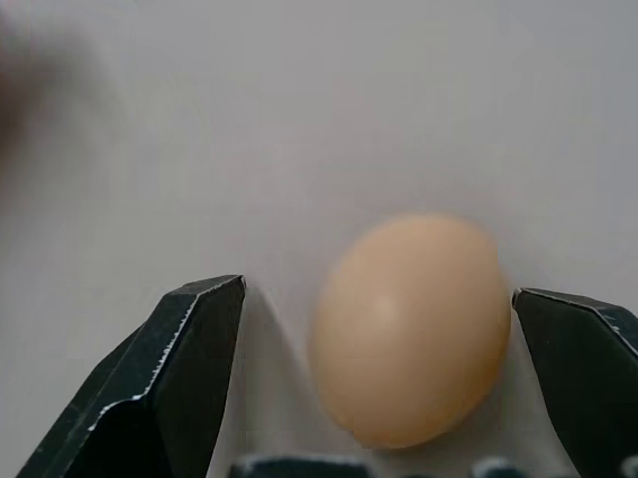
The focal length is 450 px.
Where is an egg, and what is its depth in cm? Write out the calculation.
Pixel: (412, 319)
Opposite edges: (409, 215), (409, 444)
Size in pixels = 444 - 215 = 229 px
Physical size ≈ 4.5 cm
Distance from the camera = focal length · physical size / size in pixels = 450 · 4.5 / 229 = 8.8 cm
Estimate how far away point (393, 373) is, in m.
0.08
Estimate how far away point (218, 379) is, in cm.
7.9
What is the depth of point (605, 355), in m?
0.07
